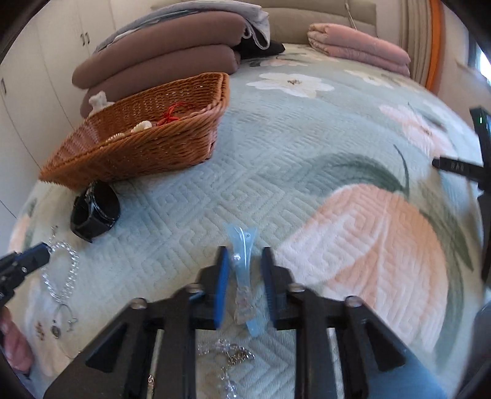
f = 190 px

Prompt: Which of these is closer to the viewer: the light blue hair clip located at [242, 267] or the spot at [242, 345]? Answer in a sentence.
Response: It's the spot at [242, 345].

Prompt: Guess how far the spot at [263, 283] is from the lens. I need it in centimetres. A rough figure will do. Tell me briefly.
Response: Roughly 12 cm from the viewpoint.

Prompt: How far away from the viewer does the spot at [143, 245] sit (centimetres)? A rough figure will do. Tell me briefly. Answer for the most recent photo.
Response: About 14 cm from the camera.

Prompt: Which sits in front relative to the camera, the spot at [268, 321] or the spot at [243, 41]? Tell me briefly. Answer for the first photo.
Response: Looks like the spot at [268, 321].

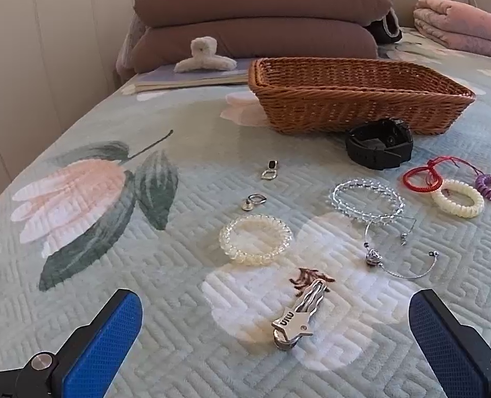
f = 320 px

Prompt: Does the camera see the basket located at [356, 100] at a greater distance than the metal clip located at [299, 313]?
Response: yes

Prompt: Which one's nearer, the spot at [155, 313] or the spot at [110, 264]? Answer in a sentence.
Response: That would be the spot at [155, 313].

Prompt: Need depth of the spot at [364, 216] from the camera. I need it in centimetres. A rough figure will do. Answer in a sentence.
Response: I'd estimate 25 cm.

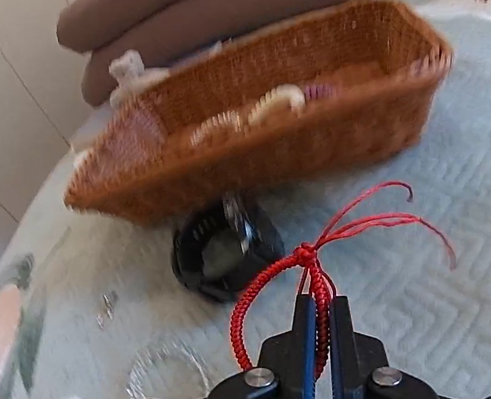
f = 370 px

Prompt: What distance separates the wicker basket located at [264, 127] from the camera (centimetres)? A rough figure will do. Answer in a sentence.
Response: Its depth is about 19 cm.

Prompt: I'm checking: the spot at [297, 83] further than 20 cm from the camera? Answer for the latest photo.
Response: yes

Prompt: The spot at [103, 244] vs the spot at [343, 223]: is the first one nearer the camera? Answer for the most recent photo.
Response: no

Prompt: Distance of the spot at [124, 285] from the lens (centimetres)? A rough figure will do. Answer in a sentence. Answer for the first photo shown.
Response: The depth is 12 cm.

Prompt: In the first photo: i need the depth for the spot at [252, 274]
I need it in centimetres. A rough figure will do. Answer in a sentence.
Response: I'd say 12 cm.

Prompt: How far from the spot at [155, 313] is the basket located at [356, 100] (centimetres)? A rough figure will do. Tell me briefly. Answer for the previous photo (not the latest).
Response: approx 28 cm

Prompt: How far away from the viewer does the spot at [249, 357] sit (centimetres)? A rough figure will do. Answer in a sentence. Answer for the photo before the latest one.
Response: The camera is 16 cm from the spot at [249, 357].

